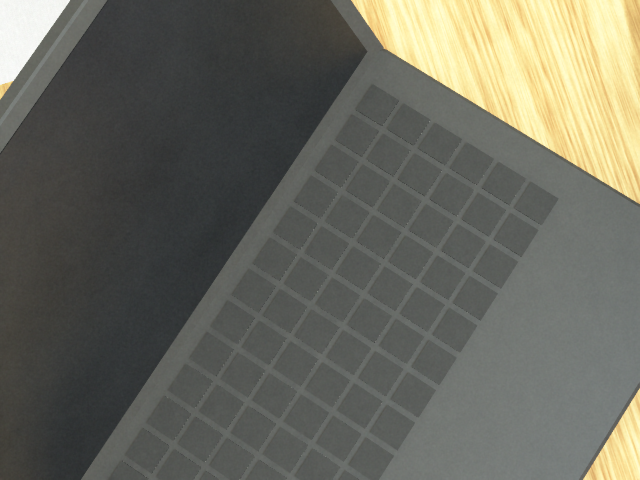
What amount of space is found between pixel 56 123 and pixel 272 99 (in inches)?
5.12

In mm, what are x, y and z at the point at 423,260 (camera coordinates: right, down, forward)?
(52, 10, 617)

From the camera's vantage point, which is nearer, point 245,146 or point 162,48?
point 162,48

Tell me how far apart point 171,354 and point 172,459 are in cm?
5.2

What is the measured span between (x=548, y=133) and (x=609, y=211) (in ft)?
0.17

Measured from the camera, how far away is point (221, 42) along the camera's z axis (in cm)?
54.0

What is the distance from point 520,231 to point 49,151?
0.24m

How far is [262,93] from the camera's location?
57.8cm

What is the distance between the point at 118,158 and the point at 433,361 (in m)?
0.19

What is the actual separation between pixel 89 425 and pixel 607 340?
0.836 feet

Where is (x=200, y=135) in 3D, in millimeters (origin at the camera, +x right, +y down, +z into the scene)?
(-54, -47, 557)

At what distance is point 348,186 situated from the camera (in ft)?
2.06

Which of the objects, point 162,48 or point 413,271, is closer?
point 162,48

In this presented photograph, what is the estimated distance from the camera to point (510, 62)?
2.115ft

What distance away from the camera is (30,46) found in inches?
63.26

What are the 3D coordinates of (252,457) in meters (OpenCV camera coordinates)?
(-0.033, 0.107, 0.607)

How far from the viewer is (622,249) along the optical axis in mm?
614

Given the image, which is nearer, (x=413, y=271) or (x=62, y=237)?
(x=62, y=237)

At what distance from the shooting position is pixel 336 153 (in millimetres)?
629

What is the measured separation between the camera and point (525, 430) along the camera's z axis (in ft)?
1.98

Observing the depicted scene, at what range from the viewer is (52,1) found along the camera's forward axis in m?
1.61
